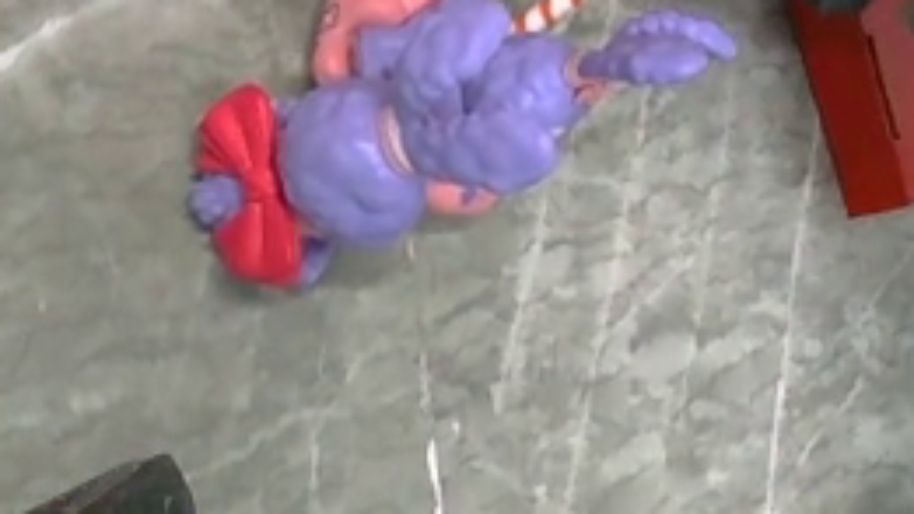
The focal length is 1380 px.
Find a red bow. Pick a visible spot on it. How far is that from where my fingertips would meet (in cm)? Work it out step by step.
Where the fingertips would meet: pixel (564, 497), depth ≈ 14.9 cm
Red bow: pixel (260, 246), depth ≈ 29.6 cm
Forward = object depth - fingertip depth = 29.6 - 14.9 = 14.7 cm
Right of the fingertips ≈ -7.1 cm
Down from the fingertips ≈ -3.7 cm
Total distance = √(forward² + right² + down²) = √(14.7² + (-7.1)² + (-3.7)²) = 16.7 cm
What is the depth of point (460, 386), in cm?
35.1
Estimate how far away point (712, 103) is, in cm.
43.0
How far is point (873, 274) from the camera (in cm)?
47.4
